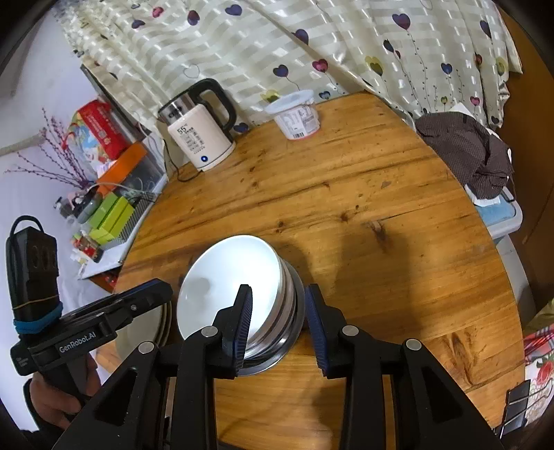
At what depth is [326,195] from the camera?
29.6cm

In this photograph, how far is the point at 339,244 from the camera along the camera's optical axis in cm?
23.7

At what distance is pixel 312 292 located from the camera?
0.358ft

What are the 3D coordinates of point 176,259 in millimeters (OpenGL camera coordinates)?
(-193, -47, -375)

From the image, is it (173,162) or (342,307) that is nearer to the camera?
(342,307)

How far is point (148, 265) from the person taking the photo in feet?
1.37

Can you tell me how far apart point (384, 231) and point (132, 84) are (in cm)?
85.1

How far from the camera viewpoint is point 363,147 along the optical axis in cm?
32.6

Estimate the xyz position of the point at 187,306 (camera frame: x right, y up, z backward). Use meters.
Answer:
(-0.083, -0.067, -0.180)

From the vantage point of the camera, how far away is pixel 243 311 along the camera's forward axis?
96 millimetres

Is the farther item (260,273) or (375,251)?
(375,251)

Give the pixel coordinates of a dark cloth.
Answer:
(467,152)

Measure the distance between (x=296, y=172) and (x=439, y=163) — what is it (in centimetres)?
24.3

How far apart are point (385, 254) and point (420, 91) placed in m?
0.72

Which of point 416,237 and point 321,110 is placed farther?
point 321,110

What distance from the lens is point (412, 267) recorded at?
17.9cm

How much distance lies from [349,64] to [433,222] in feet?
1.63

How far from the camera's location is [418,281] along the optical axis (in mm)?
168
